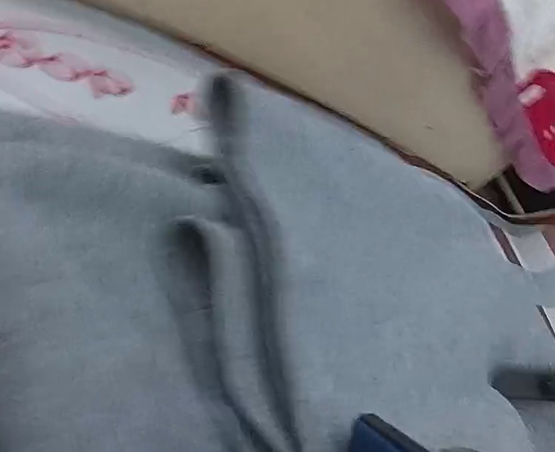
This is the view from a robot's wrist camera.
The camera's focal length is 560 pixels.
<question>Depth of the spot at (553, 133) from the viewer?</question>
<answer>24.8 inches</answer>
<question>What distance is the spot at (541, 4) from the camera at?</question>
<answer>17.3 inches</answer>
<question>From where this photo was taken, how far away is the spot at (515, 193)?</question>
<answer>34.5 inches</answer>
